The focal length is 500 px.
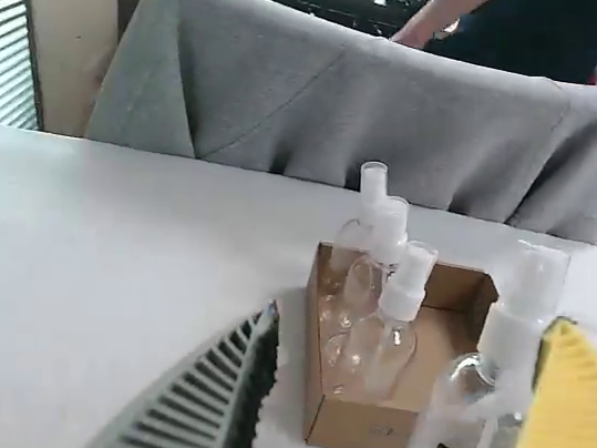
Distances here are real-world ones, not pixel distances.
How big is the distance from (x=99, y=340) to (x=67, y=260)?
0.09 metres

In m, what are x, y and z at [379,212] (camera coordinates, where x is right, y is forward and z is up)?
(0.052, 0.318, 0.007)

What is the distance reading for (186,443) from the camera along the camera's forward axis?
8.4 cm

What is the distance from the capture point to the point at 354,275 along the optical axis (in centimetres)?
35.7

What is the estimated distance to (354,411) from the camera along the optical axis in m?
0.31

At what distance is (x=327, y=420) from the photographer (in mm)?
313

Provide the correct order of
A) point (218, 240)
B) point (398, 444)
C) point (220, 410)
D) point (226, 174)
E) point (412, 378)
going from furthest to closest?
point (226, 174), point (218, 240), point (412, 378), point (398, 444), point (220, 410)

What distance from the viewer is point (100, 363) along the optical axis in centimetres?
35.3

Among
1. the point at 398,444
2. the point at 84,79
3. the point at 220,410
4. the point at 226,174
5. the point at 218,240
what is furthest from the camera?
the point at 84,79

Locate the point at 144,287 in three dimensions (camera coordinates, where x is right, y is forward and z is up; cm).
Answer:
(-12.6, 41.8, -5.2)

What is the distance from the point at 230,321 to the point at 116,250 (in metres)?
0.13

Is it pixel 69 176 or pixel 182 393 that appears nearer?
pixel 182 393

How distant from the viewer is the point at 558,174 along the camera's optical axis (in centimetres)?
55.1

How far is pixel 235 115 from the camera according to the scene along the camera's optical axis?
0.53 meters

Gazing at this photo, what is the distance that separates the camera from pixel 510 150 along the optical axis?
524 millimetres

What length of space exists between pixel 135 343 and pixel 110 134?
0.28 m

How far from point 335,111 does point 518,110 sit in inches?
7.26

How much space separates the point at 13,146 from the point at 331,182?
0.34m

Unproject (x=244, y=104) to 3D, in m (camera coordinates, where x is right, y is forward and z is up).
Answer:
(-0.057, 0.523, 0.125)

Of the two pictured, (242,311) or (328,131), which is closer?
(242,311)

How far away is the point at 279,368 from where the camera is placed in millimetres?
378

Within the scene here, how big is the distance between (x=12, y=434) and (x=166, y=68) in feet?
1.14

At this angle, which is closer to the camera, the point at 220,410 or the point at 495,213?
the point at 220,410
